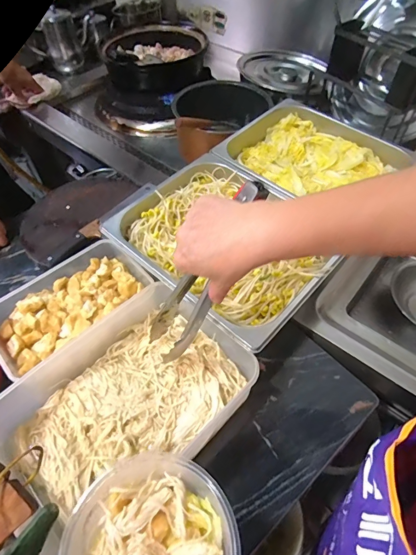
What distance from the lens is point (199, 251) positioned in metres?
0.32

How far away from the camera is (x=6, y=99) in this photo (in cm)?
106.4

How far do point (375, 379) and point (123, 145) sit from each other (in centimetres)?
86.8

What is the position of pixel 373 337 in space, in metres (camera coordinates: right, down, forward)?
(0.270, 0.098, 0.579)

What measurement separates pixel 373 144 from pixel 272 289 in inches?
16.38

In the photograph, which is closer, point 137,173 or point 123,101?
point 137,173

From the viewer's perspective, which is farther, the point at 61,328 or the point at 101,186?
the point at 101,186

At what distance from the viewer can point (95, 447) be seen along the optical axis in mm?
464

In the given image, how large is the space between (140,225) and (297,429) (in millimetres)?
399

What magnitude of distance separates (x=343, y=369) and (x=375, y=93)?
0.67 meters

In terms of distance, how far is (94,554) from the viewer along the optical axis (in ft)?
1.01

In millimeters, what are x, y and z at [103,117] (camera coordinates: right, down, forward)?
(-318, -488, 1085)

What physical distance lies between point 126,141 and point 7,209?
15.06 inches

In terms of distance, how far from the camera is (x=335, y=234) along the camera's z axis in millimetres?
271

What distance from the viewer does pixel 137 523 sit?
30.8 cm

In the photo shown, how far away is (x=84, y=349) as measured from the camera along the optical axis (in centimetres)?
52.9

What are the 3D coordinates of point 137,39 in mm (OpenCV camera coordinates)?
(-230, -778, 1165)

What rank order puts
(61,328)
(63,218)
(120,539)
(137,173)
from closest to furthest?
(120,539) < (61,328) < (63,218) < (137,173)

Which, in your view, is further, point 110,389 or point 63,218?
point 63,218

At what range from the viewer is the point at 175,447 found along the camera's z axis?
18.44 inches

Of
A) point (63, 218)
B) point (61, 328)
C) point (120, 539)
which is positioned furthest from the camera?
point (63, 218)

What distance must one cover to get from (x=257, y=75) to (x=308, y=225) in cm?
86.1

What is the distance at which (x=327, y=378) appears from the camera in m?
0.54
